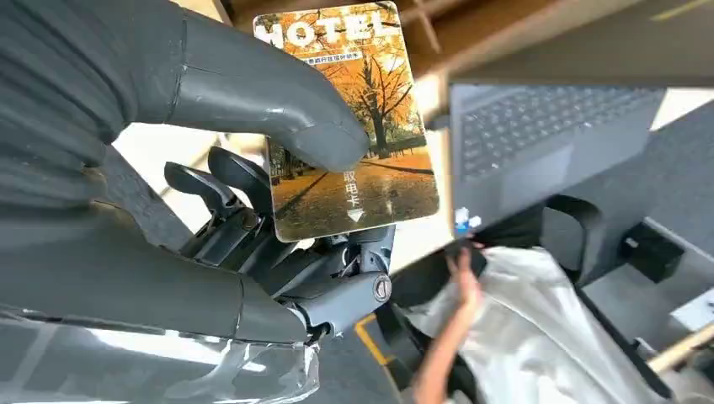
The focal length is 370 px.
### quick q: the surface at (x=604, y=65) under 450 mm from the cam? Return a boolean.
True

